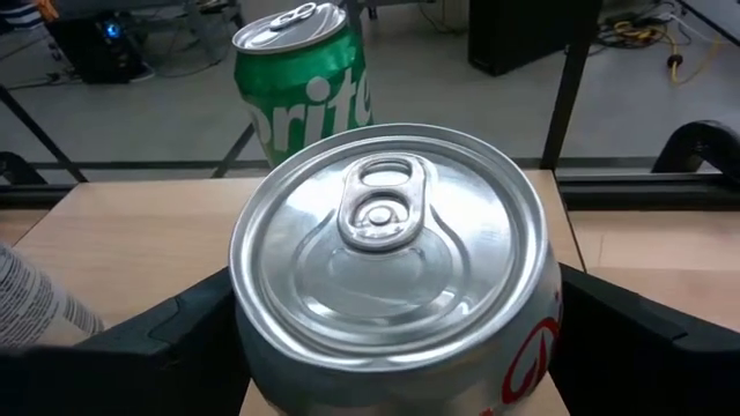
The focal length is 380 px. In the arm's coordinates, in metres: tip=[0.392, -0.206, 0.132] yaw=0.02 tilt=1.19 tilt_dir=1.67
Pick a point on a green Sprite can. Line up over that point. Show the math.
Green Sprite can: at (306, 81)
Spot straight below the gripper: (404, 269)
Error right in the picture ≈ -0.033 m
Error up in the picture ≈ 0.093 m
Picture right, in the arm's axes = (cos(yaw), sin(yaw)) = (cos(0.02), sin(0.02)) = (1.000, 0.020)
Picture up, in the arm's axes = (-sin(yaw), cos(yaw)) = (-0.020, 1.000)
Move = error right × picture right + error up × picture up = -0.033 × (1.000, 0.020) + 0.093 × (-0.020, 1.000) = (-0.035, 0.092) m
Target = tip + move = (0.392, -0.206) + (-0.035, 0.092) = (0.357, -0.114) m
Length of the move = √((-0.035)² + 0.092²) = 0.098 m
Lined up to begin with (within 0.02 m)? 0.098 ≥ 0.02, so no
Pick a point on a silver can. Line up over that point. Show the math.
Silver can: at (387, 260)
Spot straight below the gripper: (404, 269)
Error right in the picture ≈ 0.001 m
Error up in the picture ≈ -0.023 m, after correcting for the viewing angle (in raw pixels, the point is above the landing spot)
Picture right, in the arm's axes = (cos(yaw), sin(yaw)) = (cos(0.02), sin(0.02)) = (1.000, 0.020)
Picture up, in the arm's axes = (-sin(yaw), cos(yaw)) = (-0.020, 1.000)
Move = error right × picture right + error up × picture up = 0.001 × (1.000, 0.020) + (-0.023) × (-0.020, 1.000) = (0.001, -0.023) m
Target = tip + move = (0.392, -0.206) + (0.001, -0.023) = (0.393, -0.229) m
Length of the move = √(0.001² + (-0.023)²) = 0.023 m
Lined up to begin with (within 0.02 m)? 0.023 ≥ 0.02, so no
